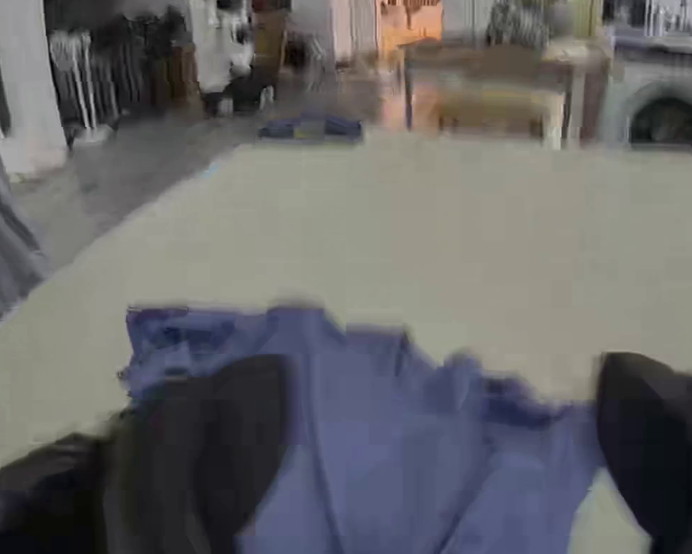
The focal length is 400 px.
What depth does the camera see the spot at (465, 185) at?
approx. 75 centimetres
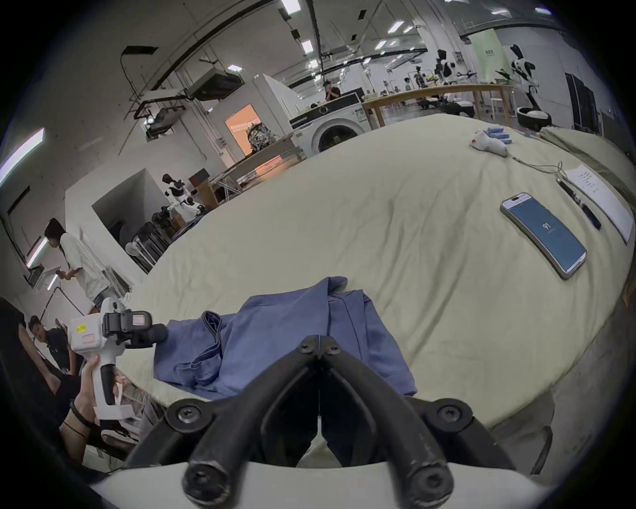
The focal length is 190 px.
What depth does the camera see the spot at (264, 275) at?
approx. 34 centimetres
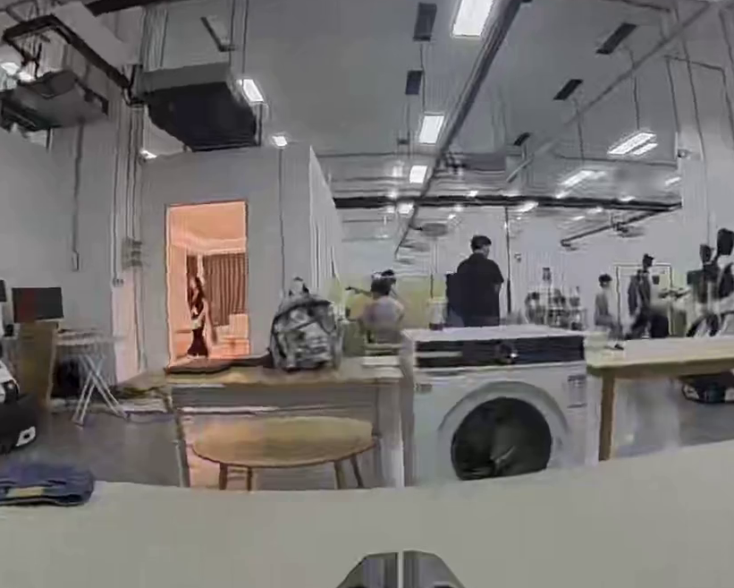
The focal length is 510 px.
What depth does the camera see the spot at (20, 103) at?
approx. 471 centimetres
